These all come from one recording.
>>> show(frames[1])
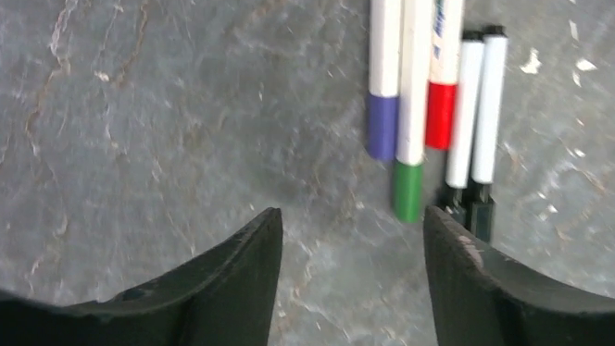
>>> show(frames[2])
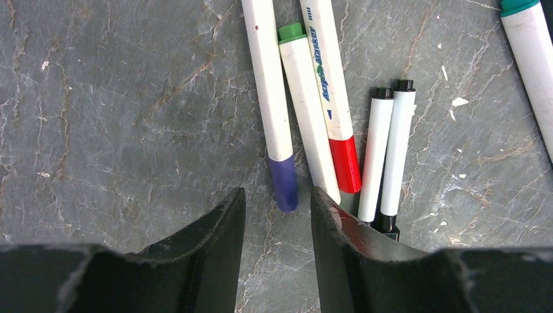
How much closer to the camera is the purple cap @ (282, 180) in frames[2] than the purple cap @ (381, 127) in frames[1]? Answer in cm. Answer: 3.5
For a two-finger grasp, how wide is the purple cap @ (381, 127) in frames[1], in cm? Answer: 1.4
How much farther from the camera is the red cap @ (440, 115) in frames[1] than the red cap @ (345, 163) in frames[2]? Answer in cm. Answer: 3.9
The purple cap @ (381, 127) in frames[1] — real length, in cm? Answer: 2.9
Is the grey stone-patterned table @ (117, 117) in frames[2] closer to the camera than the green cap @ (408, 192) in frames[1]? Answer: yes
